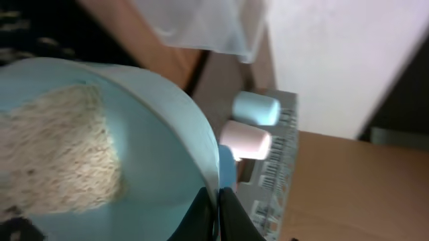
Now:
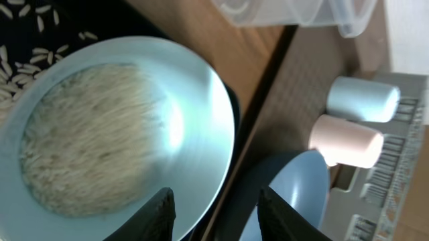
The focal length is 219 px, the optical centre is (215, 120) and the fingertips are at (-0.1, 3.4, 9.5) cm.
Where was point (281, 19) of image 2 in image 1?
[200, 45]
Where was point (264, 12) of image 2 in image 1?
[188, 38]
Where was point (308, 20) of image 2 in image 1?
[218, 48]
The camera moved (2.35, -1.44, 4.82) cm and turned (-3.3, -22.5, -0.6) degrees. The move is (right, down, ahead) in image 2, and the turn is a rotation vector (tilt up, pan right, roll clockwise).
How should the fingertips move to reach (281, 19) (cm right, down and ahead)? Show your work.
Same point in image 1: (200, 45)
Lens distortion: small
Corrected for the turn = (200, 45) rotated by (3.3, 22.5, 0.6) degrees = (290, 26)
Shift in x = 290 - 281 = 9 px, too small to triangulate
Depth by eye ≈ 15.6 cm
Right of the camera = (x - centre x) × depth / focal length = (281 - 215) × 15.6 / 219 = 4.7 cm
Down from the camera = (y - centre y) × depth / focal length = (19 - 120) × 15.6 / 219 = -7.2 cm
Offset = (right, down, depth) - fingertips = (4.7, -7.2, 15.6) - (-0.1, 3.4, 9.5) = (4.8, -10.6, 6.1) cm
Between the fingers? no
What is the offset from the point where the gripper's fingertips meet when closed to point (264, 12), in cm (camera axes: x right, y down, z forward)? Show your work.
Same point in image 1: (188, 38)
Lens distortion: small
Corrected for the turn = (188, 38) rotated by (3.3, 22.5, 0.6) degrees = (277, 21)
Shift in x = 277 - 264 = 13 px
Pixels from centre = 277 - 215 = 62 px
Depth = (focal length × move right - pixels from centre × move ahead) / shift = (219 × 2.35 - 62 × 4.82) / 13 = (514.65 - 298.84) / 13 = 215.81 / 13 = 16.6 cm
Right of the camera = (x - centre x) × depth / focal length = (264 - 215) × 16.6 / 219 = 3.7 cm
Down from the camera = (y - centre y) × depth / focal length = (12 - 120) × 16.6 / 219 = -8.2 cm
Offset = (right, down, depth) - fingertips = (3.7, -8.2, 16.6) - (-0.1, 3.4, 9.5) = (3.8, -11.6, 7.1) cm
Between the fingers? no
